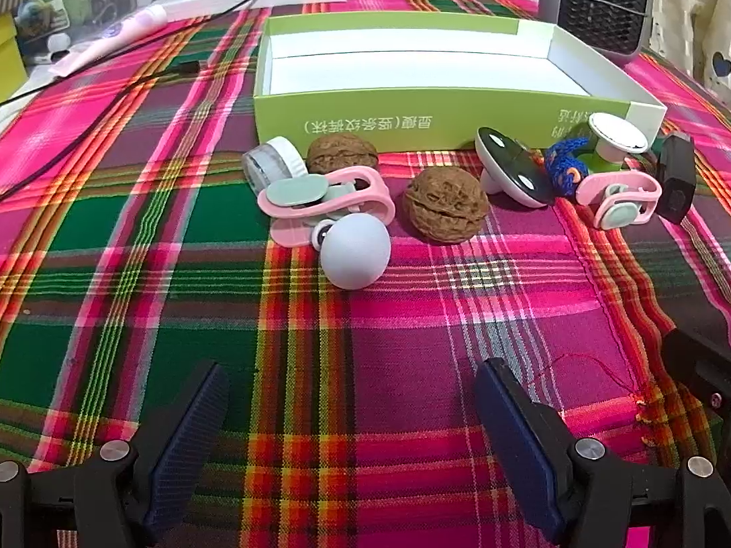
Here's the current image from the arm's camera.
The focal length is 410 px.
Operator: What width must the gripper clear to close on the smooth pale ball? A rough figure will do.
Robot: 24 mm
